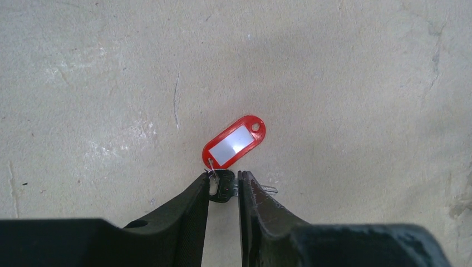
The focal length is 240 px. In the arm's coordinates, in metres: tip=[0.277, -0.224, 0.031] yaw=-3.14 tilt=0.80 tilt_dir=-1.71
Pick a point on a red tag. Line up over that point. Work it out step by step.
Red tag: at (240, 138)
Spot straight below the gripper: (224, 169)
Offset right in the picture ≈ 0.011 m
Offset up in the picture ≈ 0.021 m
Picture right, in the arm's axes = (cos(yaw), sin(yaw)) = (cos(-3.14), sin(-3.14)) = (-1.000, -0.002)
Picture up, in the arm's axes = (-sin(yaw), cos(yaw)) = (0.002, -1.000)
Move = offset right * picture right + offset up * picture up = 0.011 * (-1.000, -0.002) + 0.021 * (0.002, -1.000) = (-0.011, -0.021) m
New position = tip + move = (0.277, -0.224) + (-0.011, -0.021) = (0.266, -0.245) m
Length of the move = sqrt((-0.011)^2 + (-0.021)^2) = 0.024 m
Lined up before the move (within 0.02 m)? 0.024 >= 0.02, so no
